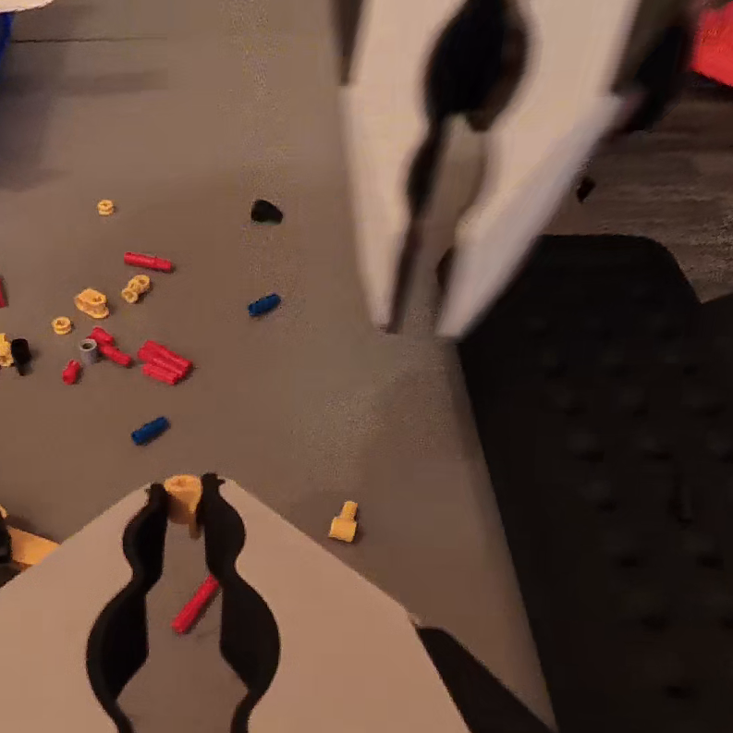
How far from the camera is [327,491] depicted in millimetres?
274

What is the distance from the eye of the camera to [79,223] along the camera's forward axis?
383 mm

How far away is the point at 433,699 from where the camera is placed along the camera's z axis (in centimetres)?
8.2

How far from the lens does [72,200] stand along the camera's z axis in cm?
39.7

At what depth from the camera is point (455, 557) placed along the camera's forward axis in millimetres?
260

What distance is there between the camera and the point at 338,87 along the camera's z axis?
20.20 inches

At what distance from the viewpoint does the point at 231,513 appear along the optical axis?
117 mm

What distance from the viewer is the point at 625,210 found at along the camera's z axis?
1836 mm
